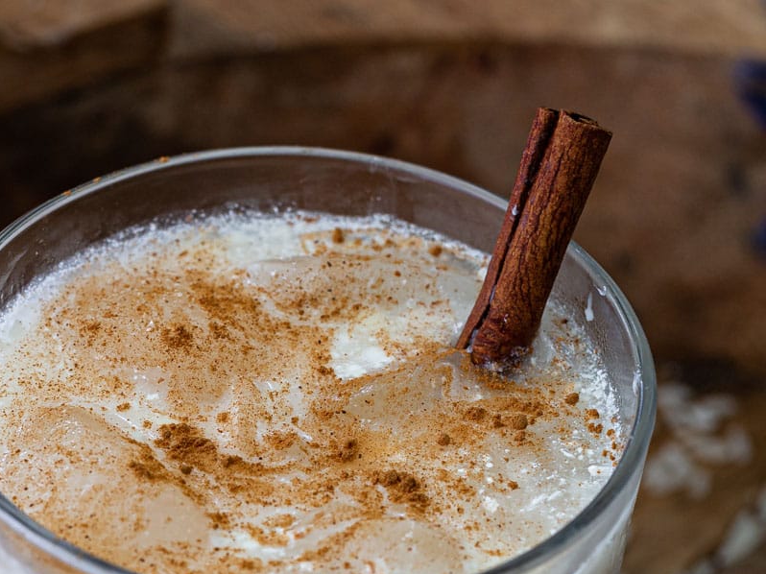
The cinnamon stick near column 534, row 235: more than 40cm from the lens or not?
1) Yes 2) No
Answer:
2
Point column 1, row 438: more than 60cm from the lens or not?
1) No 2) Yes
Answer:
1
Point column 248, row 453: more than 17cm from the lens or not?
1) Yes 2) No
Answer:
1
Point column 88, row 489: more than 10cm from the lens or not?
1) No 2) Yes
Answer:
2
